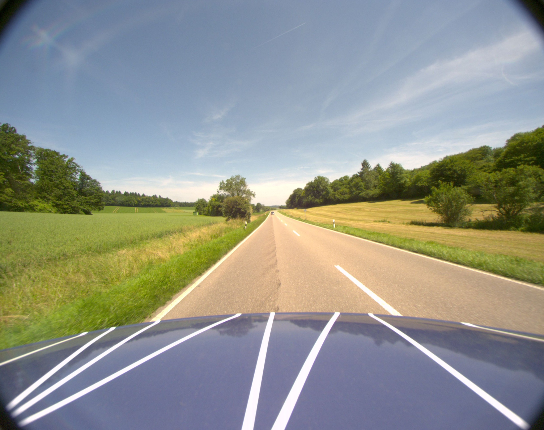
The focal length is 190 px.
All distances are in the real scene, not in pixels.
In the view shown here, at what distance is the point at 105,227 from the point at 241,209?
65.4ft

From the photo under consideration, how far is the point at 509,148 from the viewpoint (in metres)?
47.3

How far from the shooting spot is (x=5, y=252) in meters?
8.65

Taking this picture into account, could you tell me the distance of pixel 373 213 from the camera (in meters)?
59.4

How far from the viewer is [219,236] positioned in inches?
691

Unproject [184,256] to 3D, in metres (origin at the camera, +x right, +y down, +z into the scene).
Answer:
(-4.64, 2.06, 10.02)

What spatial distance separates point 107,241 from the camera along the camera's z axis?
41.5 ft

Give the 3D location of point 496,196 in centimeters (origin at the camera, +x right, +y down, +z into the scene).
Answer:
(2626, -243, 2245)

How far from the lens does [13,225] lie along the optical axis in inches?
650

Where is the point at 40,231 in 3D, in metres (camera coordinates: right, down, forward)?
(-16.25, 0.97, 13.35)

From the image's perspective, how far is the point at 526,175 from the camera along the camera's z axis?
20.8 meters

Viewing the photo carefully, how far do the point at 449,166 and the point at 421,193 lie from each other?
18655mm

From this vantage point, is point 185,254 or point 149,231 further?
point 149,231

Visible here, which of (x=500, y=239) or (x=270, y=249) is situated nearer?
(x=270, y=249)

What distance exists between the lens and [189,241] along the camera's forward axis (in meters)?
14.1

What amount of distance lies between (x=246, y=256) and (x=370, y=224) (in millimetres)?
30667

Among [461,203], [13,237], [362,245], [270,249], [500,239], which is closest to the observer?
[270,249]

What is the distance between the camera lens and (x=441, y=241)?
1494 cm

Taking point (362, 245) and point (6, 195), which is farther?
point (6, 195)

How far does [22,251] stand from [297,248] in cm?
1315

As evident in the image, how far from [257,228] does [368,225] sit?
20170 mm

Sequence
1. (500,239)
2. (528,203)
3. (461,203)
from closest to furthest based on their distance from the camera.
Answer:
(500,239)
(528,203)
(461,203)

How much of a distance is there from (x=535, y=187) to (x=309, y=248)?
2950cm
